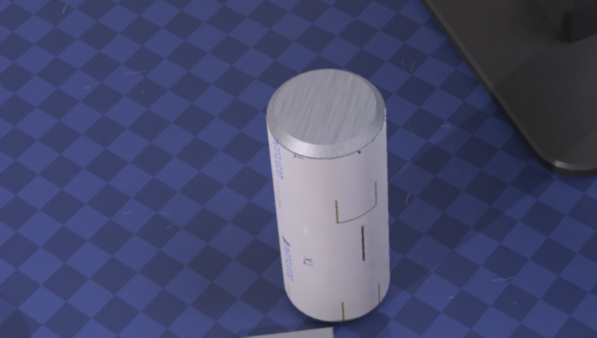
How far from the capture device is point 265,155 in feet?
2.902

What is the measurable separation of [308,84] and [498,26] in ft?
0.728

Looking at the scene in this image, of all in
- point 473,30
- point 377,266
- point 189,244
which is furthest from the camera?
point 473,30

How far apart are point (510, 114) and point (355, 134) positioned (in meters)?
0.191

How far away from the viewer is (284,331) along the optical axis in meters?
0.811

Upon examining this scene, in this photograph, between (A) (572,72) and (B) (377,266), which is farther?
(A) (572,72)

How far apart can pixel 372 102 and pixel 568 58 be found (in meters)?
0.216

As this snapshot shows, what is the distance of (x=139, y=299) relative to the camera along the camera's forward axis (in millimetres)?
828

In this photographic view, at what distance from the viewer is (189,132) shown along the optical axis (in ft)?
2.946

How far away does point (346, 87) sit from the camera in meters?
0.731

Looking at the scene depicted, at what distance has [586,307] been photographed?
810 mm

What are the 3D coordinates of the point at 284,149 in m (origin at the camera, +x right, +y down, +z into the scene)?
(-0.006, -0.008, 0.718)

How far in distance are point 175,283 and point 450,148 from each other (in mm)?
167

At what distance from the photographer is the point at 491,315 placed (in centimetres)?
81.0

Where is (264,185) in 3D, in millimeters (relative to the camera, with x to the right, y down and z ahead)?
(-18, 9, 871)

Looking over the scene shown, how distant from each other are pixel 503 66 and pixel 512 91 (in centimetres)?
1.9

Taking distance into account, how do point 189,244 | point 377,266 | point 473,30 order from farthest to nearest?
point 473,30 > point 189,244 > point 377,266

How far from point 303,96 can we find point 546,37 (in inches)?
9.20

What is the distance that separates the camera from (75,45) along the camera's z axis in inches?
37.24

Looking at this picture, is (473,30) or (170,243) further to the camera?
(473,30)

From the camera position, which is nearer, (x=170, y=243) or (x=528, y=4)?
(x=170, y=243)

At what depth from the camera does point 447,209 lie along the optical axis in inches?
33.62

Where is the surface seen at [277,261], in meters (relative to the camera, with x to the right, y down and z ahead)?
(-0.011, 0.047, 0.839)
